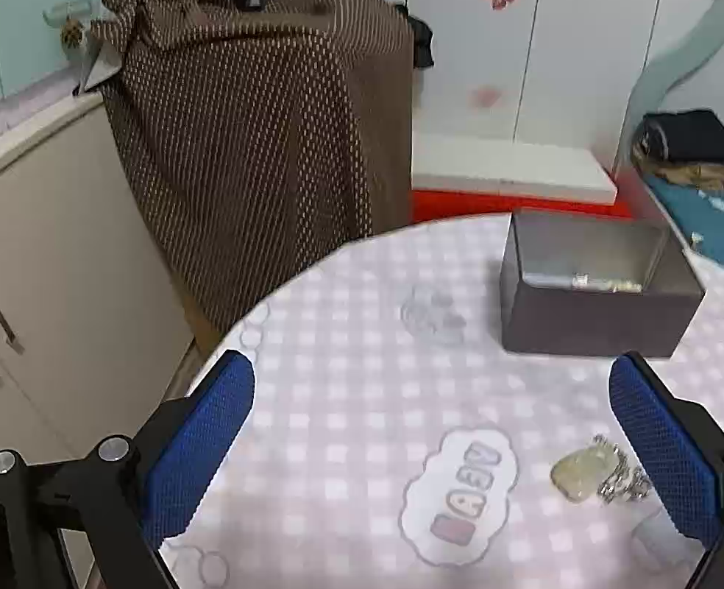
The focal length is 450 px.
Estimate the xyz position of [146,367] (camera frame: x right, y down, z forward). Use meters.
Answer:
(-0.490, 0.175, 0.933)

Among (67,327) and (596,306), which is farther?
(67,327)

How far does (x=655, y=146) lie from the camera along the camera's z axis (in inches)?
41.52

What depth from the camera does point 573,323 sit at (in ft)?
0.939

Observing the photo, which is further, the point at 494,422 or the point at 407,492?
the point at 494,422

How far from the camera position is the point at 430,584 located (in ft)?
0.656

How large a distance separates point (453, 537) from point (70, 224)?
73.9cm

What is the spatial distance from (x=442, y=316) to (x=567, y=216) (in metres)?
0.129

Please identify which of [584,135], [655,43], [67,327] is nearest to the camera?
[67,327]

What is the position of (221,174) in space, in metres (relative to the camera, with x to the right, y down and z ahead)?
(-0.259, -0.207, 0.767)

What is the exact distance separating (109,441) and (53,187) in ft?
2.363

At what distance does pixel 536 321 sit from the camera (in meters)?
0.292

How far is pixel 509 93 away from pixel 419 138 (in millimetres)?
325

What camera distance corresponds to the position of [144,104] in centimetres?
69.7

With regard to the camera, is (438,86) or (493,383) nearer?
(493,383)

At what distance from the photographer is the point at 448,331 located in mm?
337

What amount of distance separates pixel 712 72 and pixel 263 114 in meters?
1.434

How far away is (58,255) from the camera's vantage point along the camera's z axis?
0.634m

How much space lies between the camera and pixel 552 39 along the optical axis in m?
1.120

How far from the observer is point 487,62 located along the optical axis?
3.988 ft

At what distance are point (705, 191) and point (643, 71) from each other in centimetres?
44.3

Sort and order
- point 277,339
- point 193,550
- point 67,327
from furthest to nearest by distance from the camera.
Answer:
point 67,327, point 277,339, point 193,550

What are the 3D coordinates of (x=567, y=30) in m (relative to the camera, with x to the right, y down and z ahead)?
(0.607, -0.790, 1.091)
